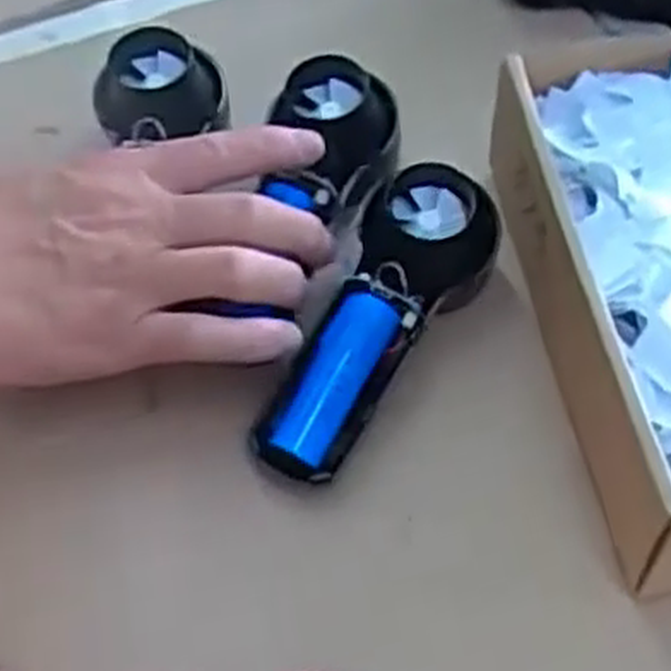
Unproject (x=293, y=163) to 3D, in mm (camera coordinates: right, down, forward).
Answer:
(-18, -74, 470)

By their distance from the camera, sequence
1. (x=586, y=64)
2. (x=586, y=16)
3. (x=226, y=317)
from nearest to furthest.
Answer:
(x=226, y=317) → (x=586, y=64) → (x=586, y=16)

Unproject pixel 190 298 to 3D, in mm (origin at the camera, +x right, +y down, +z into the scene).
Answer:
(-54, -14, 423)

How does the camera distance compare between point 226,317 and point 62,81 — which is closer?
point 226,317

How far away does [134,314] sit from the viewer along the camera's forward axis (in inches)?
16.50

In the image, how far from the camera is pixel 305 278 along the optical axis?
0.453m

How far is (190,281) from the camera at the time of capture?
1.384ft

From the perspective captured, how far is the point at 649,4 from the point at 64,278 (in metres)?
0.385

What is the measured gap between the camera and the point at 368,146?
488 millimetres

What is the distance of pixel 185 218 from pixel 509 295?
14.7 centimetres

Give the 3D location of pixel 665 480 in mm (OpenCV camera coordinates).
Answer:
(107, 47, 350)

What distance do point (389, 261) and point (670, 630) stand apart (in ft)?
0.609

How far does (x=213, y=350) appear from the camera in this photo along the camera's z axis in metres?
0.427

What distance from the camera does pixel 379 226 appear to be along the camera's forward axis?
46.8 cm

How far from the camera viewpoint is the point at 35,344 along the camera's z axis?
415mm

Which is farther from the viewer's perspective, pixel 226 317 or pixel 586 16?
pixel 586 16

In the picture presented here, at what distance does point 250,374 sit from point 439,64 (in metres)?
0.263

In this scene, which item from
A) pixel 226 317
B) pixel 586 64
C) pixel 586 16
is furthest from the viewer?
pixel 586 16

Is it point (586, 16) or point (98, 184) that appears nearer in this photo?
point (98, 184)

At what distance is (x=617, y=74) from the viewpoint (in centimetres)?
49.0

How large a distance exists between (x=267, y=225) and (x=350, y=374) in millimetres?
67

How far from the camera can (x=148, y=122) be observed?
49.7 centimetres

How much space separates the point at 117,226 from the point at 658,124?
0.782 ft
